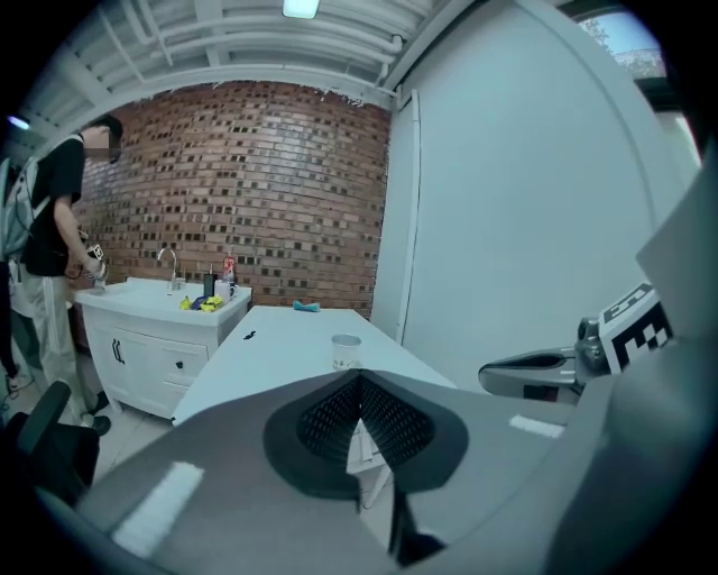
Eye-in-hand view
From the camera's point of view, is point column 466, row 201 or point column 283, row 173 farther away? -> point column 283, row 173
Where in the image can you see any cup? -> column 344, row 350
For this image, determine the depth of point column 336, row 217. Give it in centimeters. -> approximately 107.7 cm
